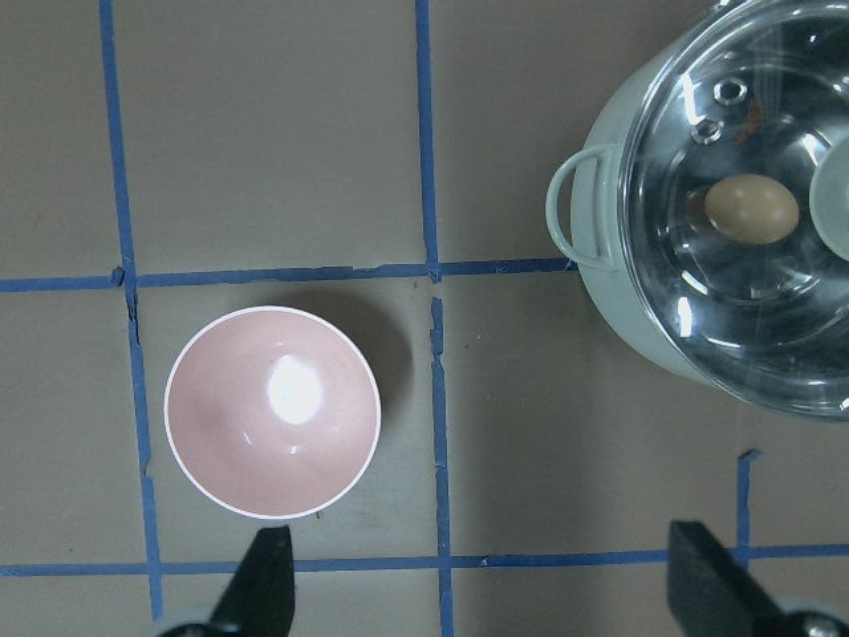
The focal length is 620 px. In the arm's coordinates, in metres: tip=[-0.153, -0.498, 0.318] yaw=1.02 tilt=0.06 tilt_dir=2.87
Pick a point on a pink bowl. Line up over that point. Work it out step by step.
Pink bowl: at (272, 401)
Going straight down, the gripper lands at: (454, 372)
Gap right in the image ≈ -0.142 m
Gap up in the image ≈ -0.021 m
Image right, in the arm's axes = (cos(yaw), sin(yaw)) = (cos(1.02), sin(1.02)) = (0.523, 0.852)
Image up, in the arm's axes = (-sin(yaw), cos(yaw)) = (-0.852, 0.523)
Move = gap right × image right + gap up × image up = -0.142 × (0.523, 0.852) + (-0.021) × (-0.852, 0.523) = (-0.056, -0.132) m
New position = tip + move = (-0.153, -0.498) + (-0.056, -0.132) = (-0.209, -0.630) m
Length of the move = √((-0.056)² + (-0.132)²) = 0.143 m
Lined up to begin with (within 0.02 m)? 0.143 ≥ 0.02, so no
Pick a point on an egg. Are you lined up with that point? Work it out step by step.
Egg: at (752, 211)
Going straight down, the gripper lands at: (454, 372)
Gap right in the image ≈ 0.184 m
Gap up in the image ≈ 0.109 m
Image right, in the arm's axes = (cos(yaw), sin(yaw)) = (cos(1.02), sin(1.02)) = (0.523, 0.852)
Image up, in the arm's axes = (-sin(yaw), cos(yaw)) = (-0.852, 0.523)
Move = gap right × image right + gap up × image up = 0.184 × (0.523, 0.852) + 0.109 × (-0.852, 0.523) = (0.003, 0.214) m
New position = tip + move = (-0.153, -0.498) + (0.003, 0.214) = (-0.150, -0.284) m
Length of the move = √(0.003² + 0.214²) = 0.214 m
Lined up (within 0.02 m)? 0.214 ≥ 0.02, so no
